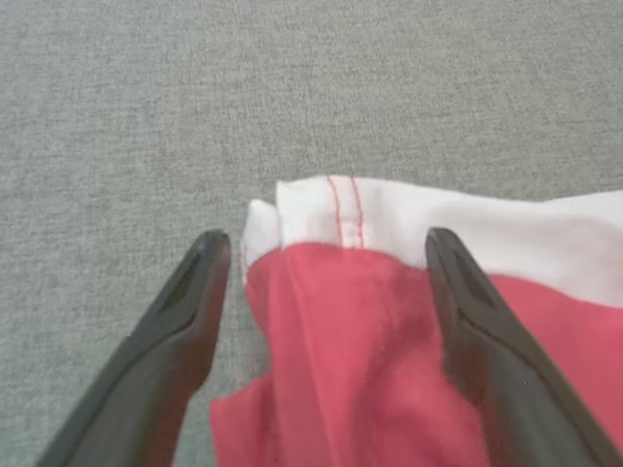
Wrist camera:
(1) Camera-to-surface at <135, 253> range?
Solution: About 13.8 cm
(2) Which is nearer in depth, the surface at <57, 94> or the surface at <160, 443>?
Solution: The surface at <160, 443>
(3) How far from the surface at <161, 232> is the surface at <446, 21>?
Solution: About 13.5 cm
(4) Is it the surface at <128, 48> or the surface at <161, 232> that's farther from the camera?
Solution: The surface at <128, 48>
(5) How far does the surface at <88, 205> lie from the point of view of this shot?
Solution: About 14.4 cm
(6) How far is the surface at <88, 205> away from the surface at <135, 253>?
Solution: About 2.2 cm
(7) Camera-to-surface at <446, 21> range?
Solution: About 18.8 cm
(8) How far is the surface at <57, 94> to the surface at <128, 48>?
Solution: About 3.0 cm
